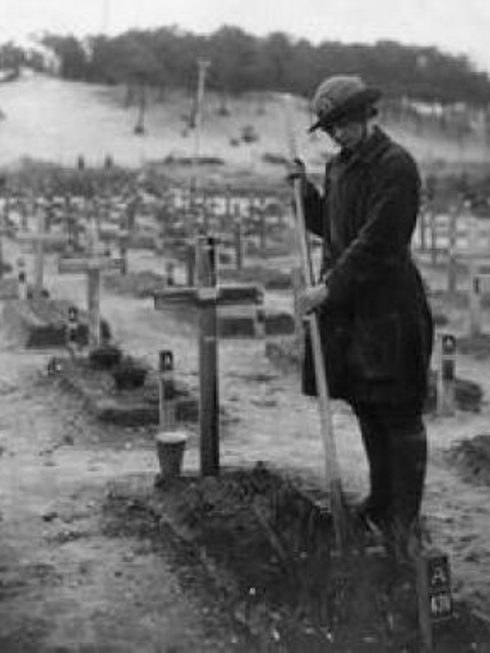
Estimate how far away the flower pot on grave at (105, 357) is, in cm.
1043.8
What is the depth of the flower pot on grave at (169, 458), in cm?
660.9
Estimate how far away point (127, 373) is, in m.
9.67
